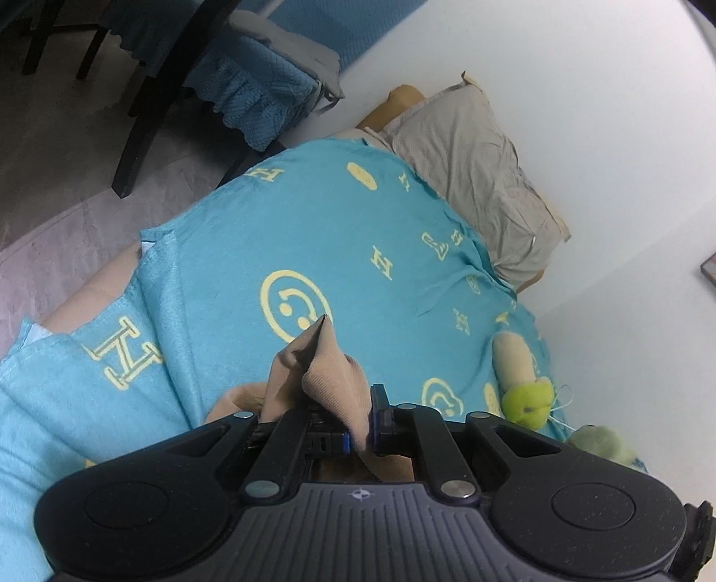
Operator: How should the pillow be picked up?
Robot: Pinch a corner or edge and lift.
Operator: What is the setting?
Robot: It is a bedroom with a bed against a white wall.
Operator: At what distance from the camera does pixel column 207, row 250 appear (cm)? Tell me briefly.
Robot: Roughly 24.8 centimeters from the viewpoint.
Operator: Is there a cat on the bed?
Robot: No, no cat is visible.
